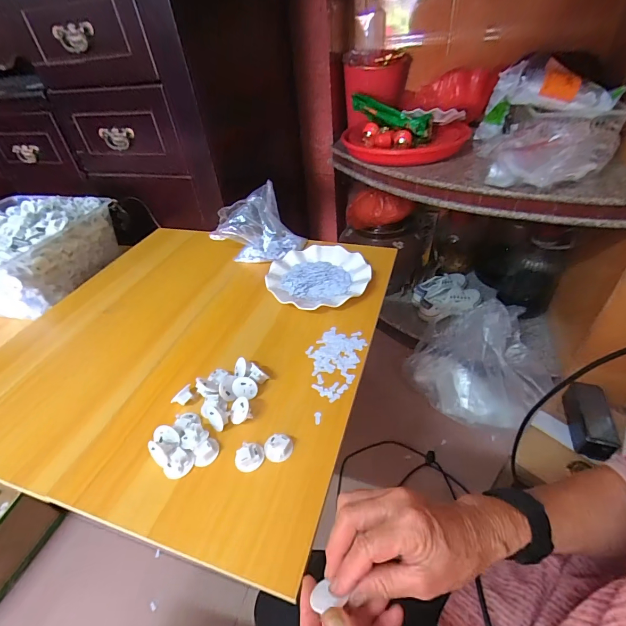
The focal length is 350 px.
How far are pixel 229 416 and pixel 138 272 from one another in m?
0.469

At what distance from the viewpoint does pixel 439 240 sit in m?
1.336

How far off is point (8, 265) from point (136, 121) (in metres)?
0.375

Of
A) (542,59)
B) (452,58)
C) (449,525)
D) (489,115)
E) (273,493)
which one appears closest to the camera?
(449,525)

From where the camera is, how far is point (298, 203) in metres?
1.414

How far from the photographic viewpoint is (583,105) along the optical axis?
78.2 cm

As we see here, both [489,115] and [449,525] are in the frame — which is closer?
[449,525]

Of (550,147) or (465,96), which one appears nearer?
(550,147)

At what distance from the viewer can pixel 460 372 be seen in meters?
1.025

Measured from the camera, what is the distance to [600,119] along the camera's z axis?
2.536 feet

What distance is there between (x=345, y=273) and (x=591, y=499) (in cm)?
45.5

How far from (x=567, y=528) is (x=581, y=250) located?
2.936ft

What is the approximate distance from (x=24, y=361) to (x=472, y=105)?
4.127 feet

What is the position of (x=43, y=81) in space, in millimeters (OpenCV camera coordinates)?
(-582, -500, 760)

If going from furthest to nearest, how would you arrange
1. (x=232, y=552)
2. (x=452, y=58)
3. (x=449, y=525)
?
(x=452, y=58) → (x=232, y=552) → (x=449, y=525)

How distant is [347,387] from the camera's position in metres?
0.468

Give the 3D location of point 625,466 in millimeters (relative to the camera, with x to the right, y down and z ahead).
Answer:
(308, 151, 346)

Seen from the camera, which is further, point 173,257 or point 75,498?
point 173,257

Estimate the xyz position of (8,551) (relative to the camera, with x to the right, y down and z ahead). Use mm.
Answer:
(-644, 506, 745)

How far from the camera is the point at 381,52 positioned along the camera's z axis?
110.7cm

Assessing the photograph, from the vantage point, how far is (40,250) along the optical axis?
66.9cm

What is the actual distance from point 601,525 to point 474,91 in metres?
1.085

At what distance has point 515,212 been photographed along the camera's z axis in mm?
789
